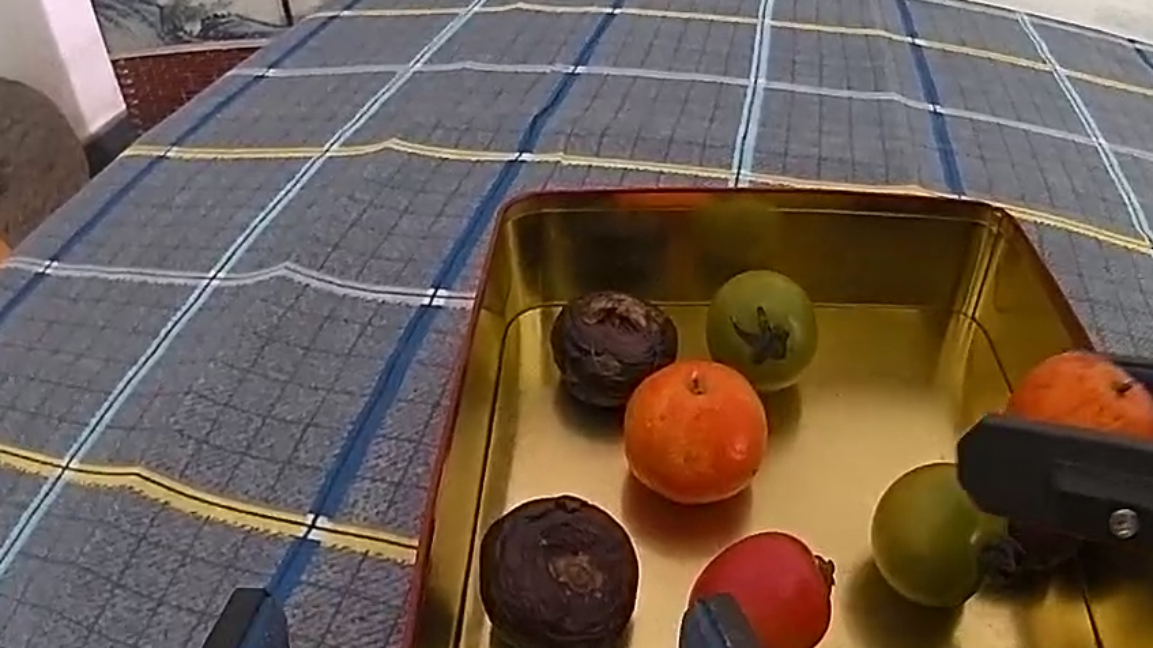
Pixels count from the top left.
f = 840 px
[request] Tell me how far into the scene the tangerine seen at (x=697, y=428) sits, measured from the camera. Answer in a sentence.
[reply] The distance from the camera to the tangerine seen at (x=697, y=428) is 21.3 cm.
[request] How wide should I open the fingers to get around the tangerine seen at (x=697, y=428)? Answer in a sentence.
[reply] A gripper closing on the tangerine seen at (x=697, y=428) needs an opening of about 3.9 cm.
